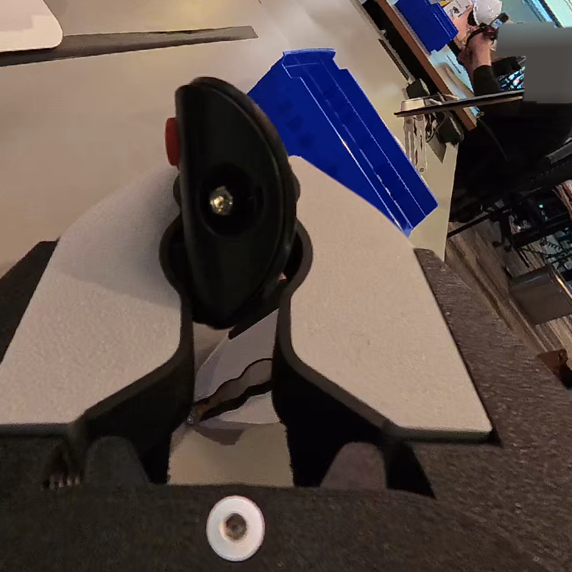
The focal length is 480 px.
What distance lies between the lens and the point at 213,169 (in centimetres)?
7.7

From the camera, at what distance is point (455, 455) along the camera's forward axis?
0.068m

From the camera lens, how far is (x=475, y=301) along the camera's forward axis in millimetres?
89

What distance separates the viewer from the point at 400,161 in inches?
28.03

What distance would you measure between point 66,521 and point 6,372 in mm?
26

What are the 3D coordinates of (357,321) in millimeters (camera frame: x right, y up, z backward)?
(11, -5, -83)

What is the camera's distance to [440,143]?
5.568 ft

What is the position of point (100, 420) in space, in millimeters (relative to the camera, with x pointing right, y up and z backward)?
(-25, -17, -67)

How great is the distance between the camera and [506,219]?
5.204 metres

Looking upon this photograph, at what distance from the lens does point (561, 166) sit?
6.584ft

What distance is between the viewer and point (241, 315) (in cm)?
8.7

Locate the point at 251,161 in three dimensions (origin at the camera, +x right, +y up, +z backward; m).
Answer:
(-0.006, 0.021, -0.076)

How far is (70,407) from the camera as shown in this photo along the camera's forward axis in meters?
0.066
